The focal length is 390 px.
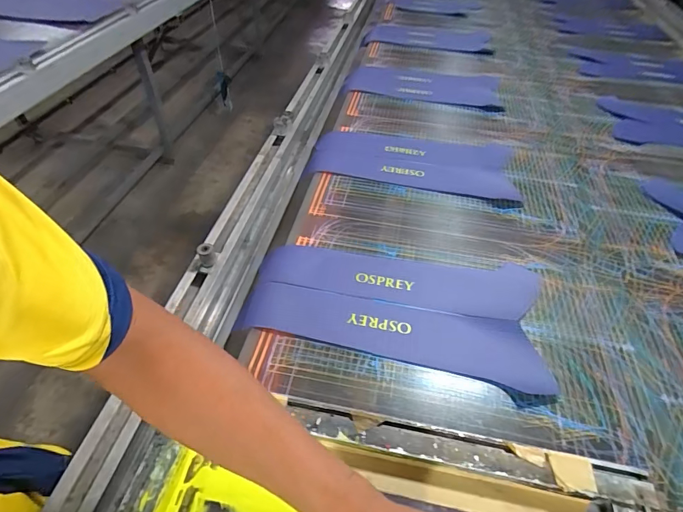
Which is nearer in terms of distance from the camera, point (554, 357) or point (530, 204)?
point (554, 357)

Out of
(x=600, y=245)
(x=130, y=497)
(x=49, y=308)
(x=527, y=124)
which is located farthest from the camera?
(x=527, y=124)

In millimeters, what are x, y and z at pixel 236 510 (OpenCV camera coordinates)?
(-112, 270, 418)

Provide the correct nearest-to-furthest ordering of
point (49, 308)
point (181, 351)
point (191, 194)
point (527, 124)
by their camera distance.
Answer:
point (49, 308) < point (181, 351) < point (527, 124) < point (191, 194)

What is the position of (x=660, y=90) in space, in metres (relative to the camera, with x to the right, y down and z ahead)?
(0.933, -0.483, 1.154)

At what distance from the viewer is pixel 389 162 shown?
881 millimetres

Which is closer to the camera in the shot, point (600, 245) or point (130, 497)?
point (130, 497)

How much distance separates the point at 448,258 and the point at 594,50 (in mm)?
1134

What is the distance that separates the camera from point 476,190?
31.66 inches

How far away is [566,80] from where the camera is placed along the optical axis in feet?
3.945

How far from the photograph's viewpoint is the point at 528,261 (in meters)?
0.679

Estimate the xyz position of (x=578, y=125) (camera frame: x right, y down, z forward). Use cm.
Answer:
(60.6, -33.3, 100.6)

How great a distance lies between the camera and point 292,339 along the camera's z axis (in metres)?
0.562

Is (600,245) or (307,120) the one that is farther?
(307,120)

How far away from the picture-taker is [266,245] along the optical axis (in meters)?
0.706

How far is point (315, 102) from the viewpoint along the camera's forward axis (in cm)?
105.3

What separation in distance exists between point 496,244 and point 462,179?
7.30 inches

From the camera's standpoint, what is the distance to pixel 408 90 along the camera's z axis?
1.154 m

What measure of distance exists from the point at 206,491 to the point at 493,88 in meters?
1.194

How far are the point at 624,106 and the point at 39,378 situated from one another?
2.015m

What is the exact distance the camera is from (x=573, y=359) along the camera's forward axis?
0.554 meters

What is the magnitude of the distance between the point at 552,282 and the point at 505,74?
2.774 ft

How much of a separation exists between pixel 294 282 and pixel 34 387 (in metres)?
1.274
